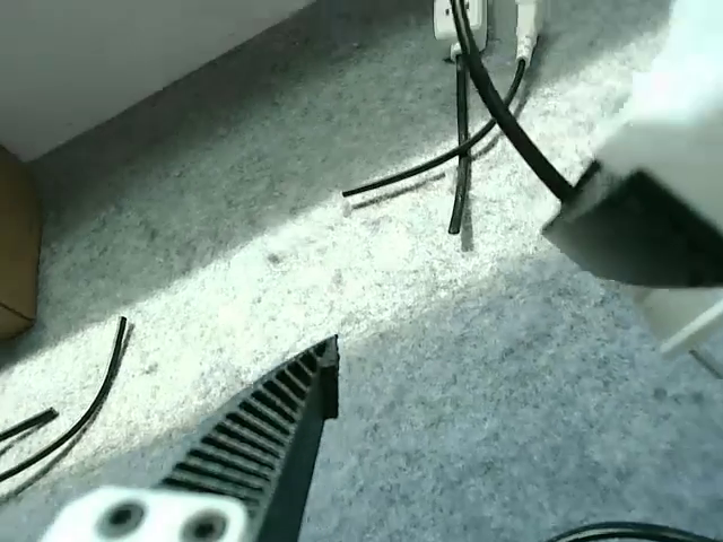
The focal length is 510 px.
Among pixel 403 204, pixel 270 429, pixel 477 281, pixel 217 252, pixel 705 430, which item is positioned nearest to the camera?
pixel 270 429

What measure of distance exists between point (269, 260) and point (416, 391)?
112 millimetres

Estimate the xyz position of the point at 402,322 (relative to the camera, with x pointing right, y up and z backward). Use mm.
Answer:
(19, -23, -224)

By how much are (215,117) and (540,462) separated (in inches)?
12.10

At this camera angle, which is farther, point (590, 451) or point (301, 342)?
point (301, 342)

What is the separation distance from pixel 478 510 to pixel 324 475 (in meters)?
0.060

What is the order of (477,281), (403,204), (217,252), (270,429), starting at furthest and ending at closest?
(217,252) → (403,204) → (477,281) → (270,429)

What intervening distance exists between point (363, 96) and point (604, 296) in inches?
7.58

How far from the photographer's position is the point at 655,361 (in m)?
0.181

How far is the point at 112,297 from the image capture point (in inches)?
11.88

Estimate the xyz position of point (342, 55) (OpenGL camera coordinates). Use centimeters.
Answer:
(-1.2, 14.7, -35.1)

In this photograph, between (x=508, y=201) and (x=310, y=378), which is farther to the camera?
(x=508, y=201)

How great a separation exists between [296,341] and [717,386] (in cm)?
16.4

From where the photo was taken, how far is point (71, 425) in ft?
0.856

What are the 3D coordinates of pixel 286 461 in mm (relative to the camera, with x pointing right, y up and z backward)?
(-13, -33, -88)

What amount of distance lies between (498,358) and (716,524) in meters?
0.083

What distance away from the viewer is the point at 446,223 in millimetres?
245

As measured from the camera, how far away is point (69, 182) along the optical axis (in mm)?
391

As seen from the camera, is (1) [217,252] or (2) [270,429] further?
(1) [217,252]

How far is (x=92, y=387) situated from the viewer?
0.270 m

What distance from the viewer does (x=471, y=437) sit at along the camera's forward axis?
7.43 inches

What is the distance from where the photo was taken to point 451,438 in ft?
0.626

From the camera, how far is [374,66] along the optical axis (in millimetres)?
332
